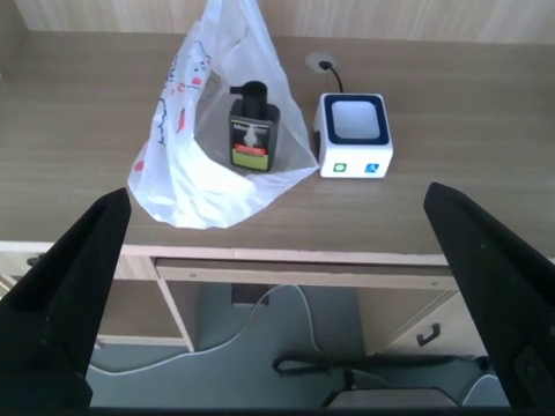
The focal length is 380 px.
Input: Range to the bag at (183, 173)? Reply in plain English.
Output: The camera is 426 mm from the bag at (183, 173).
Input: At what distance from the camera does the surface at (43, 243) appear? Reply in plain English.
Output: The camera is 458 mm from the surface at (43, 243).
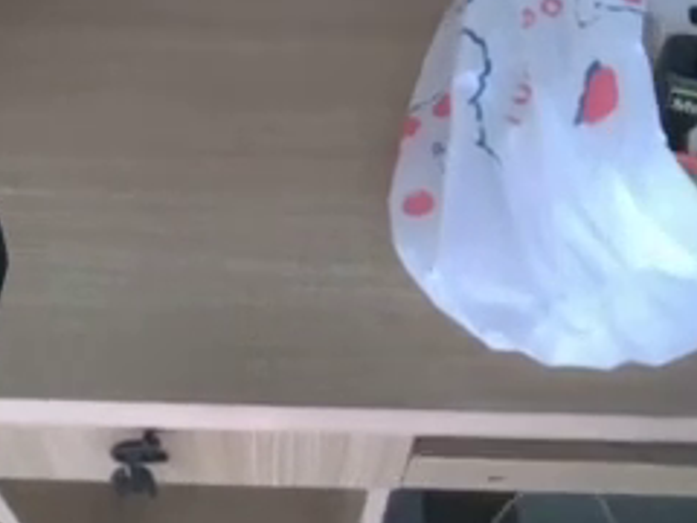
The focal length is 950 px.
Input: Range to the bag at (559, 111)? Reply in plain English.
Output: The camera is 442 mm from the bag at (559, 111).
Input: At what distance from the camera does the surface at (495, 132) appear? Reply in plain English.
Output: The camera is 487 mm from the surface at (495, 132).
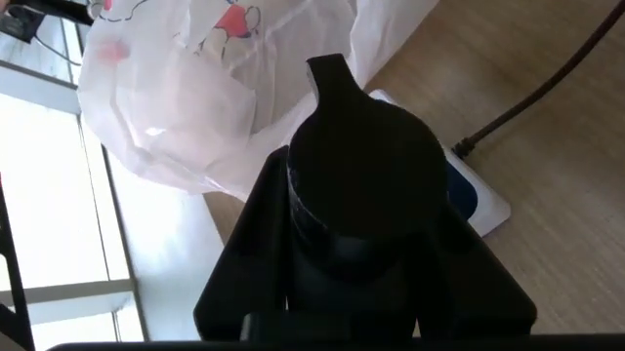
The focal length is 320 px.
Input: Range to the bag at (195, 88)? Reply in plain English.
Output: The camera is 314 mm from the bag at (195, 88).
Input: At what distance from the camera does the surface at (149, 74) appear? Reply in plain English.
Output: The camera is 290 mm from the surface at (149, 74).
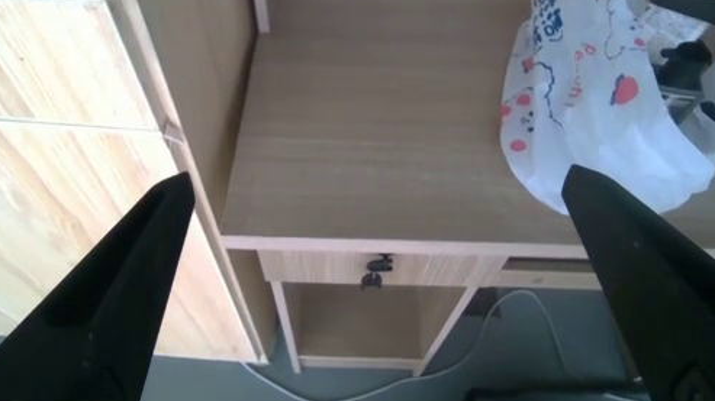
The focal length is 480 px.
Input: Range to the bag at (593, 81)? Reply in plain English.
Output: The camera is 476 mm from the bag at (593, 81).
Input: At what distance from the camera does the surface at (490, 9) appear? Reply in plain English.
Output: The camera is 726 mm from the surface at (490, 9).
